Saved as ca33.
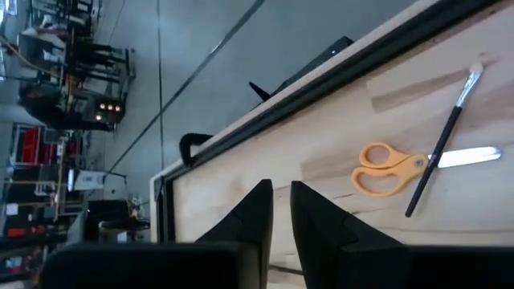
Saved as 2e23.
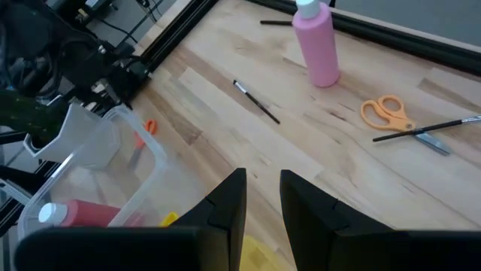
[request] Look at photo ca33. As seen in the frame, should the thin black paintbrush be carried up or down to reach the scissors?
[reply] Down.
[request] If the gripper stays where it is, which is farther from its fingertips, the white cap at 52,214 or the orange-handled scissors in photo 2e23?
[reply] The white cap.
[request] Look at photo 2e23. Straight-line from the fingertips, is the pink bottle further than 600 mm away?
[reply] Nope.
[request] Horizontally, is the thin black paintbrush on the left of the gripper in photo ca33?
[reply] Nope.
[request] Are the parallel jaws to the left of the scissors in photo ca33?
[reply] Yep.
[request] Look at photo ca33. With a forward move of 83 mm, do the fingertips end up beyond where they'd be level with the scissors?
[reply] Nope.
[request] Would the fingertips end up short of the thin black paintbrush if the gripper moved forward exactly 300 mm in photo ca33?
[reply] Nope.
